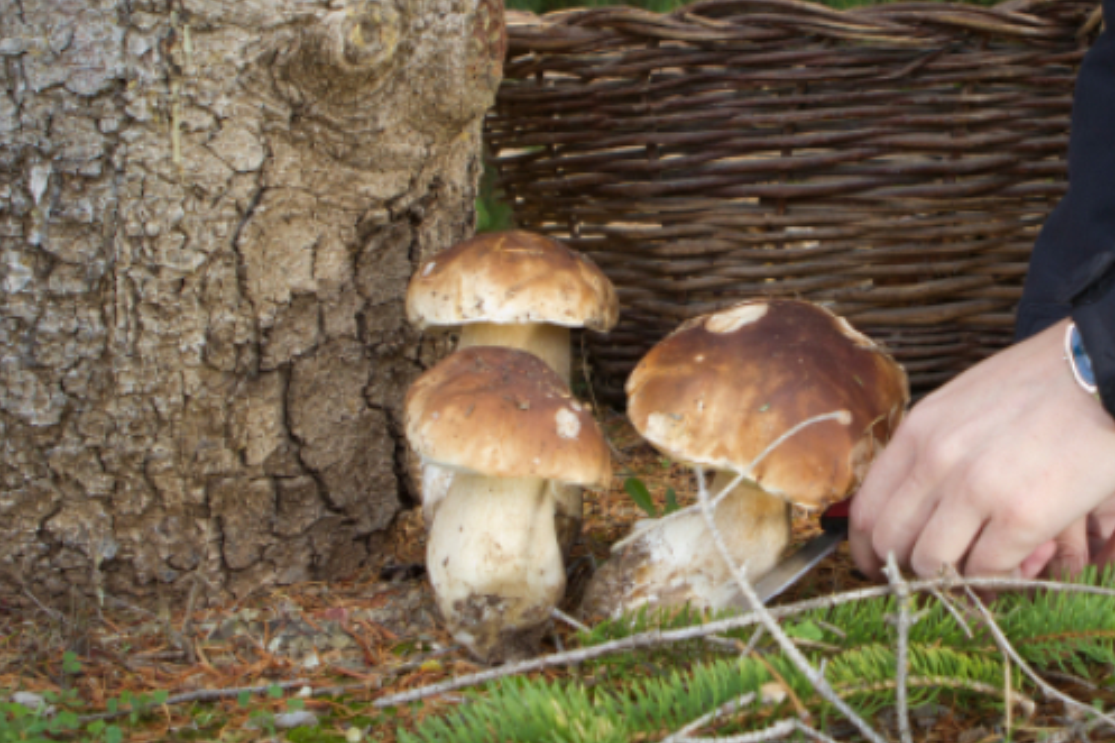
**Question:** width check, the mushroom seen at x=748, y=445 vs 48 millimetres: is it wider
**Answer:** yes

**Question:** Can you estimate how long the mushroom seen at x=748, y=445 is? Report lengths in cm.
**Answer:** 16.3

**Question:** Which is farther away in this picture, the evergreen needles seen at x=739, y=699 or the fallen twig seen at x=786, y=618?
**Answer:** fallen twig

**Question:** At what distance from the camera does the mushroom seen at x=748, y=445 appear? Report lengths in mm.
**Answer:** 660

